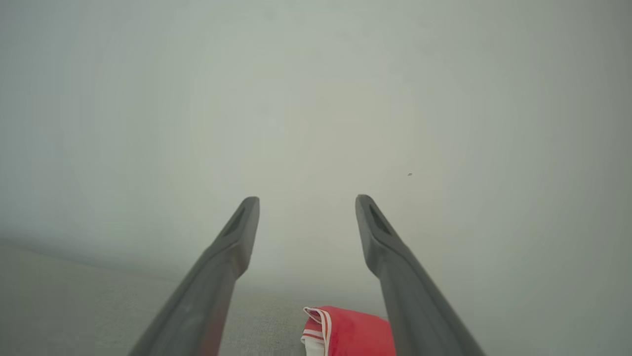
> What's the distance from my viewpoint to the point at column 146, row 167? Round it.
18in.
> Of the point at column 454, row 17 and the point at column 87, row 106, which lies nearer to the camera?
The point at column 454, row 17.
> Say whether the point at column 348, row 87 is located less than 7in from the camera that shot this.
No.
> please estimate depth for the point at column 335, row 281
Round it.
20in.
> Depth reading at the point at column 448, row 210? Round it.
18in.
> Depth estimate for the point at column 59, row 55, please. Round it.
16in.
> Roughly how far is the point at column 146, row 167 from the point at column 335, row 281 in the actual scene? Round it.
17in.
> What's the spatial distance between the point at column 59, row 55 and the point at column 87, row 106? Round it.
4in.
